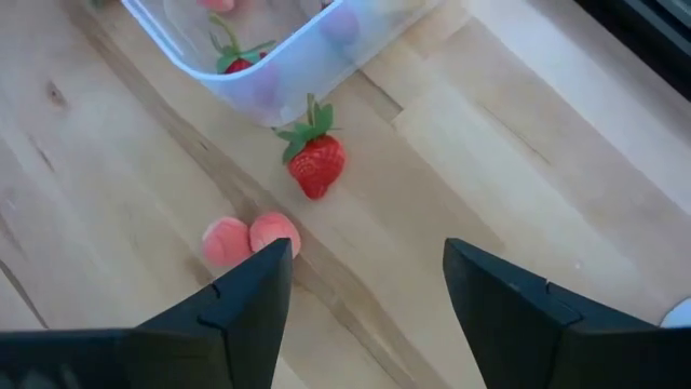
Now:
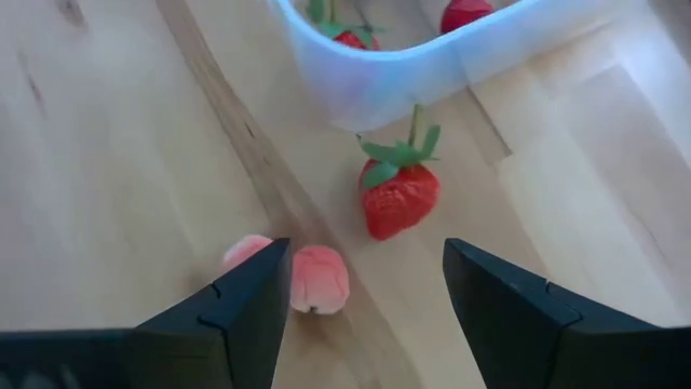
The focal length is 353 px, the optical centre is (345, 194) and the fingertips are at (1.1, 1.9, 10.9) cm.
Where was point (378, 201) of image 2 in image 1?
[297, 169]
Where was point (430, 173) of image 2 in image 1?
[333, 139]
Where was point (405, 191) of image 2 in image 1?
[313, 157]
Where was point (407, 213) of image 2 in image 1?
[321, 172]
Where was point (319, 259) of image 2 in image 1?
[270, 221]
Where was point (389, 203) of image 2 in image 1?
[304, 168]
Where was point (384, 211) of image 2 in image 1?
[304, 174]
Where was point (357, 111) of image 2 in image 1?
[271, 111]
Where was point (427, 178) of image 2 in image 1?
[329, 144]
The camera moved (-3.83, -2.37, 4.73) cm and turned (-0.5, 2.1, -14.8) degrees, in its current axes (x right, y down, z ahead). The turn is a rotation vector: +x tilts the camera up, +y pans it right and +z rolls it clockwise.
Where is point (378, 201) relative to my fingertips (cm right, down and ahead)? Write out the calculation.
Match in image 1: (297, 169)
Lens distortion: small
With the camera's turn undone = (297, 169) rotated by (0.5, -2.1, 14.8) degrees = (292, 153)
Shift in x = 292 − 378 = -86 px
Pixels from centre = 292 − 345 = -53 px
Depth = (focal length × move right − pixels from centre × move ahead) / shift = (353 × (-3.83) − (-53) × 4.73) / (-86) = (-1351.99 − (-250.69)) / (-86) = -1101.3 / (-86) = 12.8 cm
Right of the camera = (x − centre x) × depth / focal length = (378 − 345) × 12.8 / 353 = 1.2 cm
Down from the camera = (y − centre y) × depth / focal length = (201 − 194) × 12.8 / 353 = 0.3 cm
From the fingertips = (right, down, depth) − fingertips = (1.2, 0.3, 12.8) − (1.1, 1.9, 10.9) = (0.1, -1.6, 1.9) cm
Between the fingers? no
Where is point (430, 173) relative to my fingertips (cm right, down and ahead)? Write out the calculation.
Match in image 1: (333, 139)
Lens distortion: small
With the camera's turn undone = (333, 139) rotated by (0.5, -2.1, 14.8) degrees = (335, 133)
Shift in x = 335 − 430 = -95 px
Pixels from centre = 335 − 345 = -10 px
Depth = (focal length × move right − pixels from centre × move ahead) / shift = (353 × (-3.83) − (-10) × 4.73) / (-95) = (-1351.99 − (-47.3)) / (-95) = -1304.69 / (-95) = 13.7 cm
Right of the camera = (x − centre x) × depth / focal length = (430 − 345) × 13.7 / 353 = 3.3 cm
Down from the camera = (y − centre y) × depth / focal length = (173 − 194) × 13.7 / 353 = -0.8 cm
From the fingertips = (right, down, depth) − fingertips = (3.3, -0.8, 13.7) − (1.1, 1.9, 10.9) = (2.2, -2.7, 2.8) cm
Between the fingers? no
